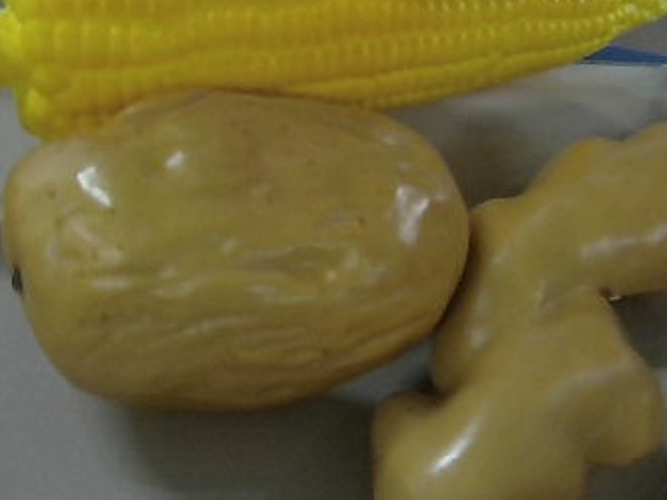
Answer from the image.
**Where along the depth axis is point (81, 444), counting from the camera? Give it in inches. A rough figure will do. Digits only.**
8

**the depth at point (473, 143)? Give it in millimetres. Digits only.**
249

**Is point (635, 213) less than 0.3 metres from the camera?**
yes

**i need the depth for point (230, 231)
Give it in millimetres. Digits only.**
163

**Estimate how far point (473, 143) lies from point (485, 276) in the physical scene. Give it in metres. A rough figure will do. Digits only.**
0.06

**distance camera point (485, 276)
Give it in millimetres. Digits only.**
199

